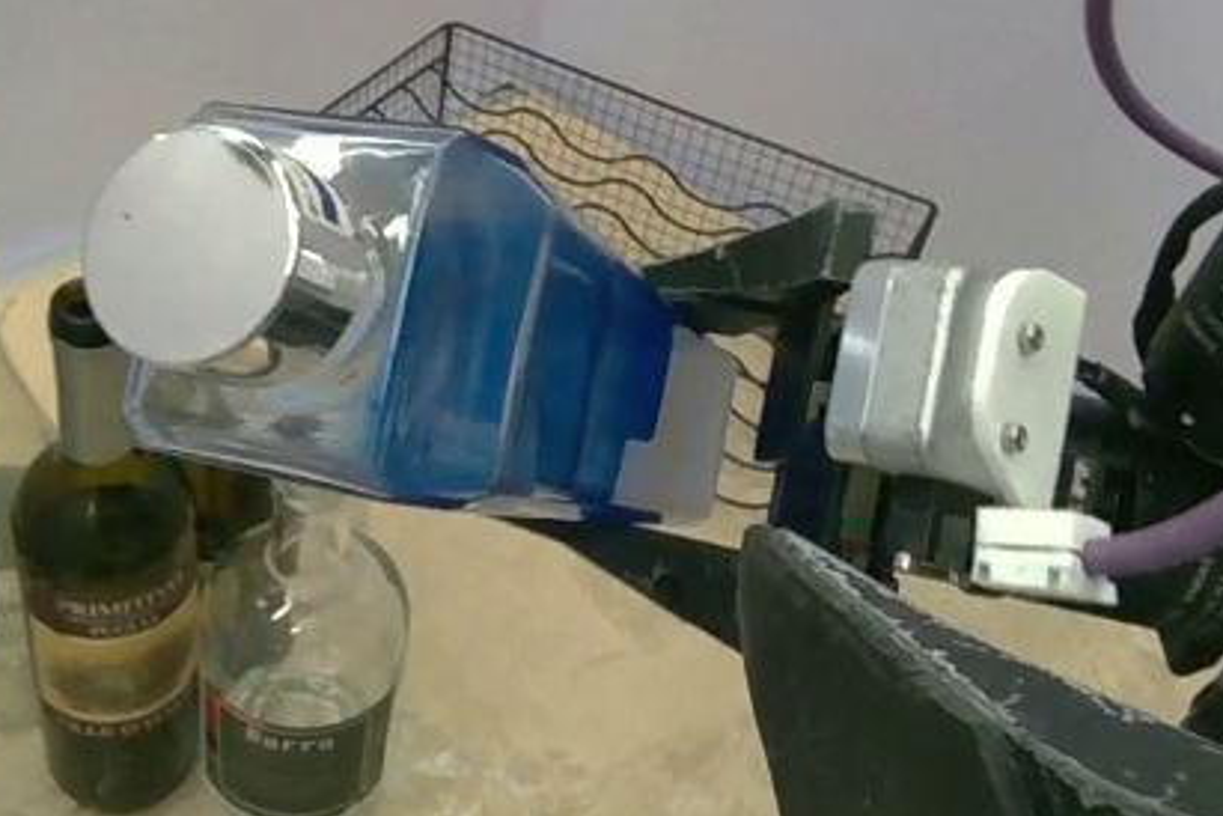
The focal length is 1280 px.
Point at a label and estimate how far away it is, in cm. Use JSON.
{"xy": [293, 772], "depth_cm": 55.1}
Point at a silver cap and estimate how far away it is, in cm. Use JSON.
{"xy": [230, 266], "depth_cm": 17.4}
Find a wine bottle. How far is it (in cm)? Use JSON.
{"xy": [108, 552], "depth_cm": 49.8}
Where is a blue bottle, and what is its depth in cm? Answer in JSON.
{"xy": [397, 343], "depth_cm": 19.1}
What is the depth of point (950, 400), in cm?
24.0
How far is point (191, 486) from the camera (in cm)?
55.7
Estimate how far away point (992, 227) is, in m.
0.924
